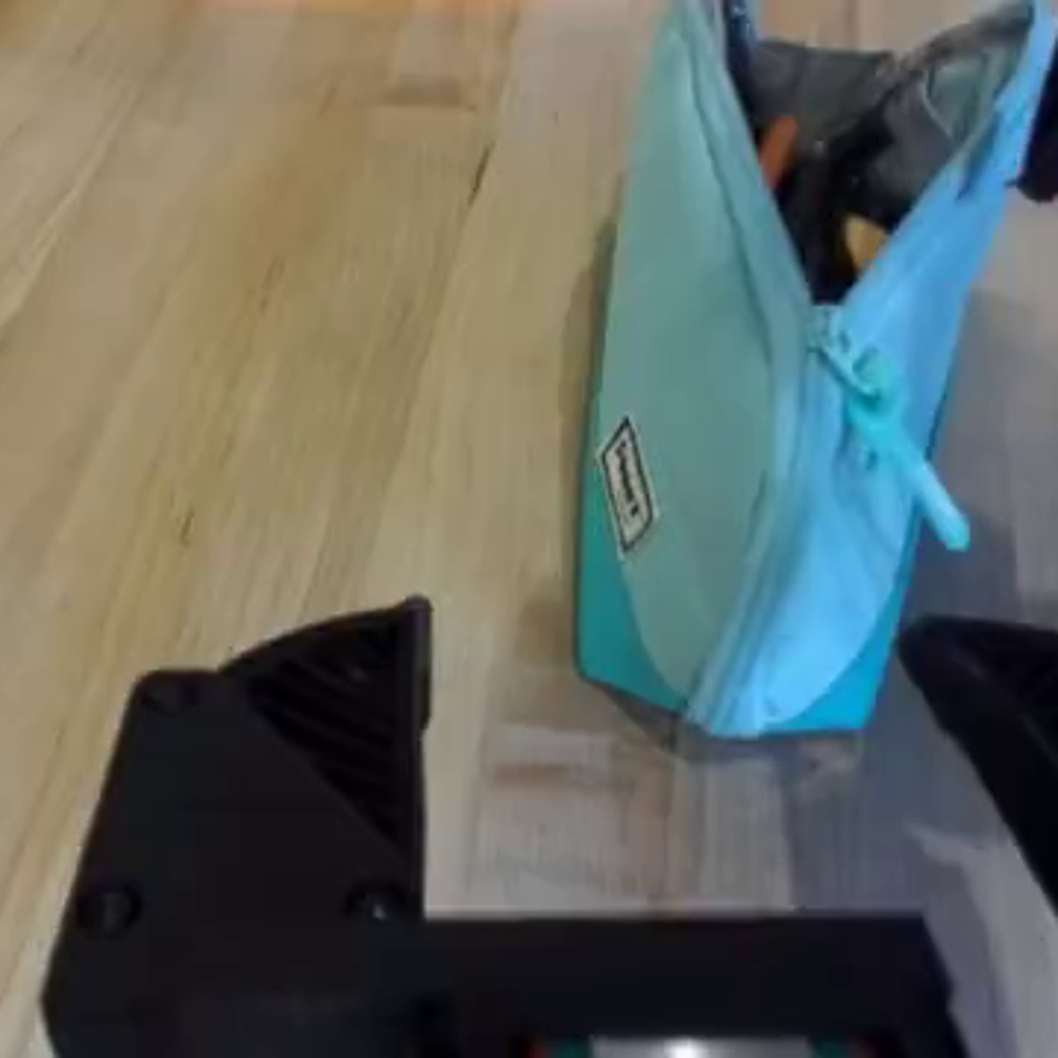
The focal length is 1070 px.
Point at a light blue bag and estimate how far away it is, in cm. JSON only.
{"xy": [762, 483], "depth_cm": 22.4}
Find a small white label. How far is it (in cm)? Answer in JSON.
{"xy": [624, 474], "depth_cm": 27.5}
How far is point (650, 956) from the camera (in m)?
0.089
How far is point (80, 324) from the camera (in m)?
0.352
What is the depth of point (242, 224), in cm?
37.7
